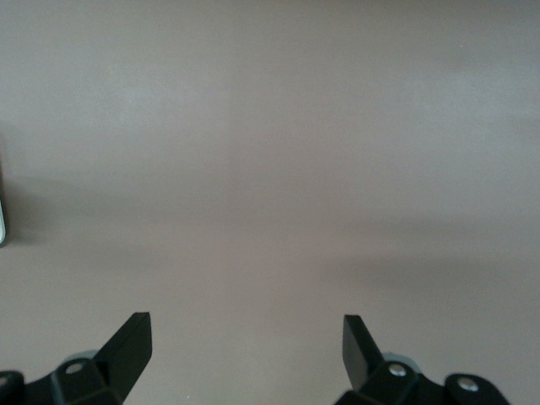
> Estimate how far from the lens the spot at pixel column 503, row 247 is. Reply in plain English.
The depth is 55.6 cm.
> Between the spot at pixel column 13, row 167 and the spot at pixel column 472, row 360, what's the distance? Reply in plain English.
Straight line: 88.8 cm.
> If you stretched a string from the spot at pixel column 243, row 333 straight to the spot at pixel column 288, row 245, how long would it be? Reply in plain English.
About 18.8 cm apart.
